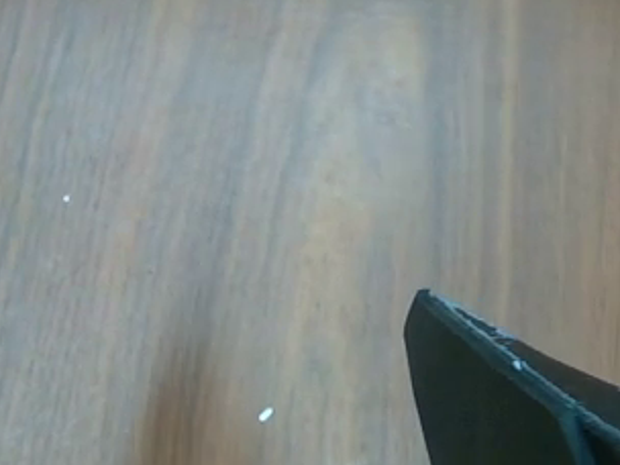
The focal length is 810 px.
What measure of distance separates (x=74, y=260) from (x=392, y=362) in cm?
12.7

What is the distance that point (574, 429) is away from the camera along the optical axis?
0.090 meters

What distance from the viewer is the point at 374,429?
12.00 inches

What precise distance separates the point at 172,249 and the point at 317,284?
5.7 centimetres

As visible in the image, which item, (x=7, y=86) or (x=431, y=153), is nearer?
(x=7, y=86)

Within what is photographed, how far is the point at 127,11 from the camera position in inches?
12.65

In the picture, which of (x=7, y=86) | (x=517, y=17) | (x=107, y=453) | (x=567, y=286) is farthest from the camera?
(x=517, y=17)

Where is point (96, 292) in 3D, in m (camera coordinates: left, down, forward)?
(0.081, 0.023, 0.296)

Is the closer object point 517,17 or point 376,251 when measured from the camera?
point 376,251

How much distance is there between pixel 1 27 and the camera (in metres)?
0.310

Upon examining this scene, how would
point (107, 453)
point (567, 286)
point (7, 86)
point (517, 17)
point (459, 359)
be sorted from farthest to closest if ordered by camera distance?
point (517, 17) → point (567, 286) → point (7, 86) → point (107, 453) → point (459, 359)

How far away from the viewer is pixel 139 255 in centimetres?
30.2

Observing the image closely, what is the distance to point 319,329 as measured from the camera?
309 millimetres

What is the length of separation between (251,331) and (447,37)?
148 millimetres

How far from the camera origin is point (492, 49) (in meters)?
0.347

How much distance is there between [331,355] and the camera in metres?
0.308

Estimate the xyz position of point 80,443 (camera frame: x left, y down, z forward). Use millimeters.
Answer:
(83, 77, 284)

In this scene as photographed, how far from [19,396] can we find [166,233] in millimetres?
81

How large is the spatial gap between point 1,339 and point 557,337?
8.36 inches

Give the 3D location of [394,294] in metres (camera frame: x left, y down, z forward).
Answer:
(-0.032, 0.024, 0.317)

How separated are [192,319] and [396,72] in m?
0.132

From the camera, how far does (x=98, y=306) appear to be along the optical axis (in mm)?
295

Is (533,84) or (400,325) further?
(533,84)
